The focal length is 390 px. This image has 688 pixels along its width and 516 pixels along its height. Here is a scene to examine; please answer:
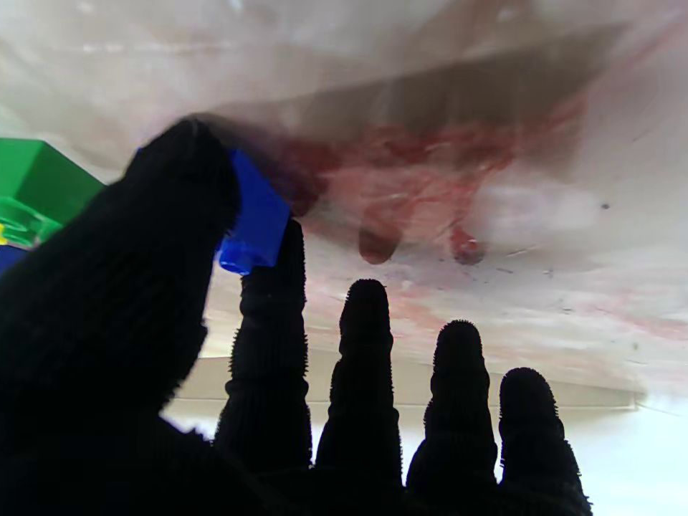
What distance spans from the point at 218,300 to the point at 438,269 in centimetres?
21.2

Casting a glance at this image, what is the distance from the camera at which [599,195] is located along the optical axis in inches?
3.67

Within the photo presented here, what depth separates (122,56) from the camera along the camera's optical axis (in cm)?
7.8

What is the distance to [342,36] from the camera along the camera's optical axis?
65 mm

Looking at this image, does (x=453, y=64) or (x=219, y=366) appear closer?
(x=453, y=64)

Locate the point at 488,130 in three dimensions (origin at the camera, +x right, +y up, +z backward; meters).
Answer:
(0.029, 0.026, -0.080)

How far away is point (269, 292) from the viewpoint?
4.98 inches

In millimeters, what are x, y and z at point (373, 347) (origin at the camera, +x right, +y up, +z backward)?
(11, -33, -145)

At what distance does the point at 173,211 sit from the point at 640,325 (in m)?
0.20

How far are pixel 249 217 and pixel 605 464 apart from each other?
400 mm

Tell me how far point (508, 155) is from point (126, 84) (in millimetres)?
85

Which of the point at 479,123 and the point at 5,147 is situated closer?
the point at 479,123

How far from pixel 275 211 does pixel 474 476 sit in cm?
10.0

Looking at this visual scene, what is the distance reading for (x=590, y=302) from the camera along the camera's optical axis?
6.43 inches

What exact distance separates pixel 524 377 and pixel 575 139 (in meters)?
0.10

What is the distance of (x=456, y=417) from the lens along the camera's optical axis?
0.13 metres

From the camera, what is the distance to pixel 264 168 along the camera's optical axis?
4.33 inches

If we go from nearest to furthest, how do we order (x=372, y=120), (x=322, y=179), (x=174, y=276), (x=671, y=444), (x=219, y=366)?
1. (x=174, y=276)
2. (x=372, y=120)
3. (x=322, y=179)
4. (x=671, y=444)
5. (x=219, y=366)

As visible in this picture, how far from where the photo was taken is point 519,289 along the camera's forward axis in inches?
6.48

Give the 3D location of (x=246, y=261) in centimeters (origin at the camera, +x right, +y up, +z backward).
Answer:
(-2.9, -0.1, -11.7)

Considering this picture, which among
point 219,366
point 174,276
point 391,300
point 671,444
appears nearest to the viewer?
point 174,276

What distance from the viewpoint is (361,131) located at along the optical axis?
0.09 m

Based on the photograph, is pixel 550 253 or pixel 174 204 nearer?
pixel 174 204
